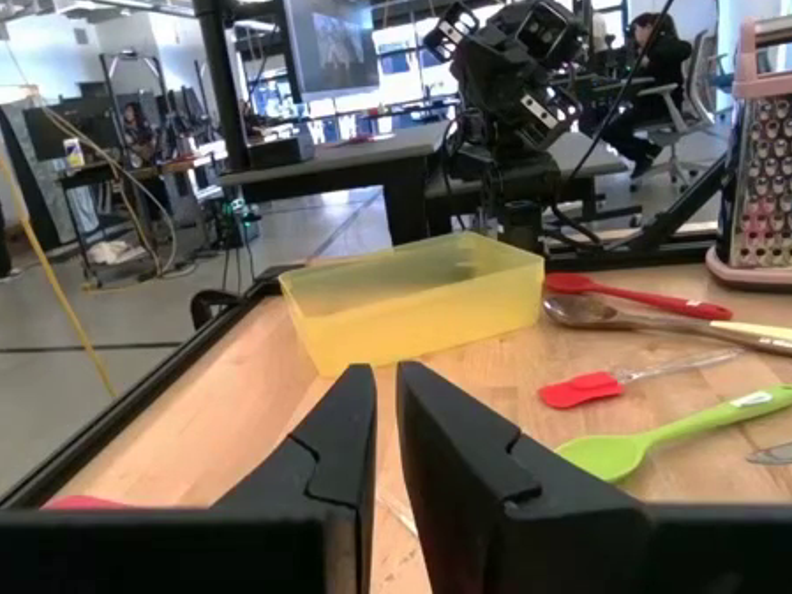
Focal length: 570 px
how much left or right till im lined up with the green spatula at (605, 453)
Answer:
right: 17 centimetres
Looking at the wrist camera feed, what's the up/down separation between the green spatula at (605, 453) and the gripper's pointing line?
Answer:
down: 17 centimetres
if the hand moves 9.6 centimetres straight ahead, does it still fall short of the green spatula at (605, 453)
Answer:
yes
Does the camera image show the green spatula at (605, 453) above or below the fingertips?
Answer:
below
